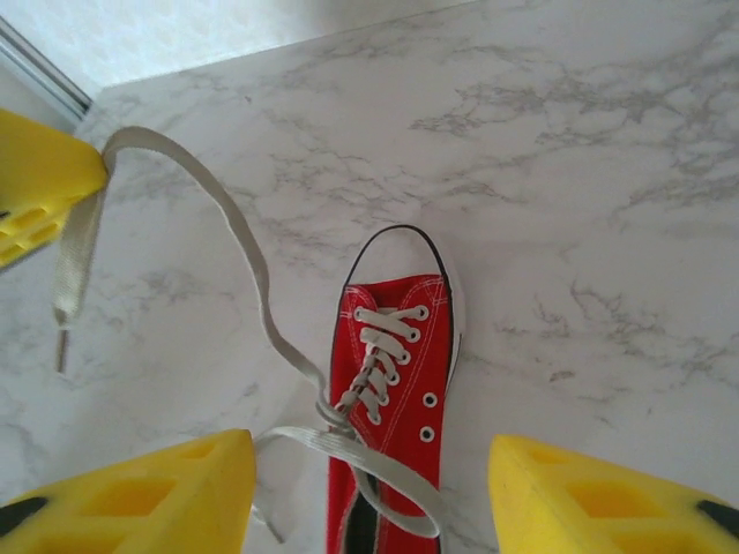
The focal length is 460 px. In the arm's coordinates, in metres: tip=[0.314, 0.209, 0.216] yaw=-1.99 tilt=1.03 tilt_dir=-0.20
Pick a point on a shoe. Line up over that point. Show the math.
Shoe: at (387, 381)
Going straight down, the gripper lands at: (498, 522)
Error right in the image ≈ -0.047 m
Error up in the image ≈ 0.071 m
Image right, in the arm's axes = (cos(yaw), sin(yaw)) = (cos(-1.99), sin(-1.99)) = (-0.407, -0.913)
Image up, in the arm's axes = (-sin(yaw), cos(yaw)) = (0.913, -0.407)
Move = error right * image right + error up * image up = -0.047 * (-0.407, -0.913) + 0.071 * (0.913, -0.407) = (0.084, 0.014) m
New position = tip + move = (0.314, 0.209) + (0.084, 0.014) = (0.398, 0.223) m
Distance to move = sqrt(0.084^2 + 0.014^2) = 0.085 m
Lined up before the move (within 0.02 m)? 0.085 >= 0.02, so no
